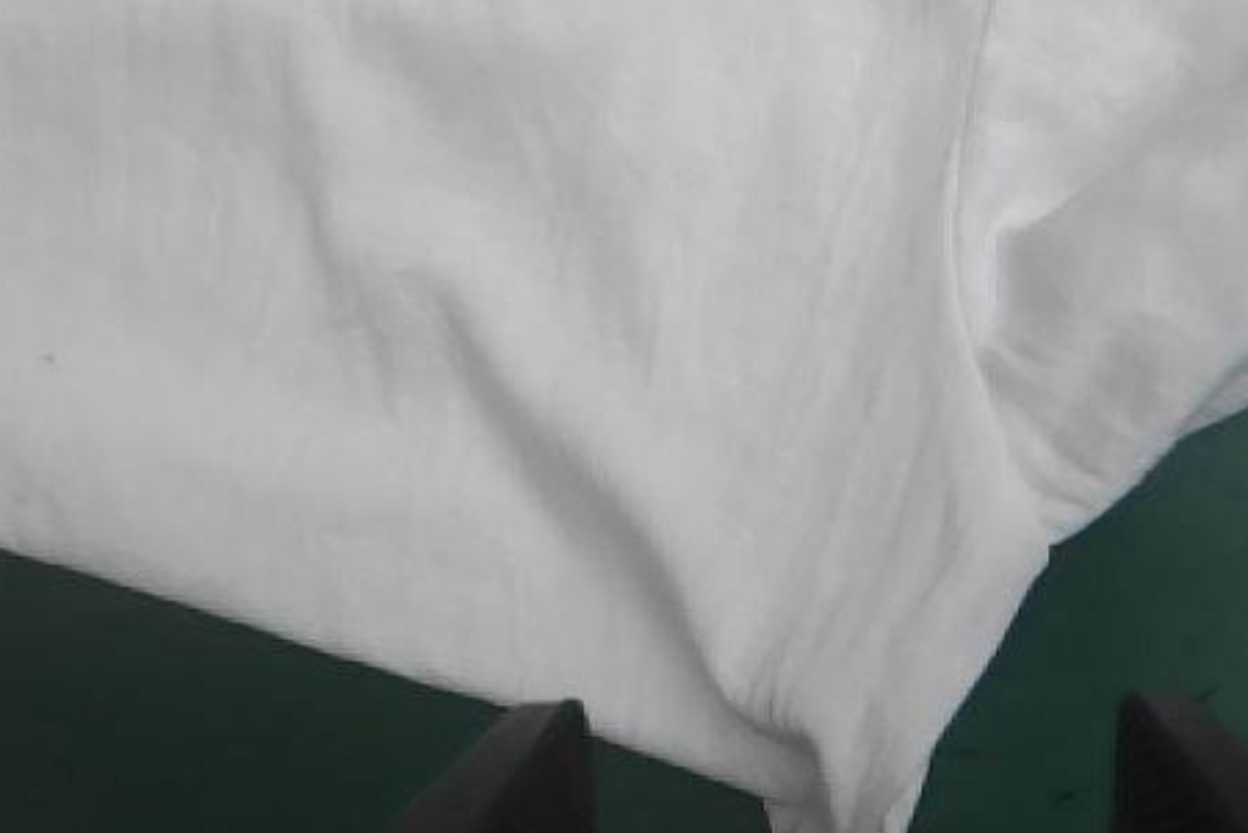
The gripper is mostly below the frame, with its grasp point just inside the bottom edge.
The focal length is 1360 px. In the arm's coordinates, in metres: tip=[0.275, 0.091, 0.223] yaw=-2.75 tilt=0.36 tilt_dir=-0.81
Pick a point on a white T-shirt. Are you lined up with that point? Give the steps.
White T-shirt: at (618, 272)
Going straight down, the gripper lands at: (922, 589)
Offset right in the image ≈ -0.060 m
Offset up in the image ≈ 0.059 m
Image right, in the arm's axes = (cos(yaw), sin(yaw)) = (cos(-2.75), sin(-2.75)) = (-0.924, -0.382)
Image up, in the arm's axes = (-sin(yaw), cos(yaw)) = (0.382, -0.924)
Move = offset right × image right + offset up × image up = -0.060 × (-0.924, -0.382) + 0.059 × (0.382, -0.924) = (0.078, -0.032) m
New position = tip + move = (0.275, 0.091) + (0.078, -0.032) = (0.353, 0.059) m
Length of the move = √(0.078² + (-0.032)²) = 0.084 m
Lined up (within 0.02 m)? 0.084 ≥ 0.02, so no
